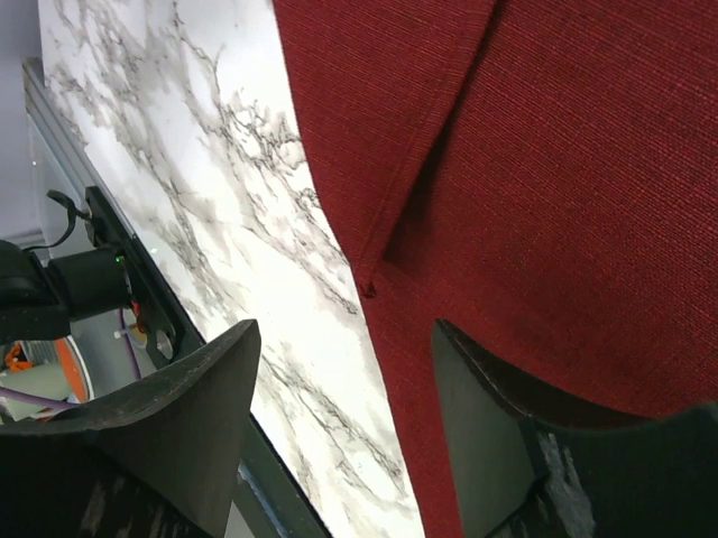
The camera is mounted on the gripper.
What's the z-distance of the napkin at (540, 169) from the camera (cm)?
14.3
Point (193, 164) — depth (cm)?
30.3
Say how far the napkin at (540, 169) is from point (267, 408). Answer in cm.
26.5
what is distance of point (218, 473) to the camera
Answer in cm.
10.7
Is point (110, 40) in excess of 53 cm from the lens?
no
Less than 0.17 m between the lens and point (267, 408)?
no
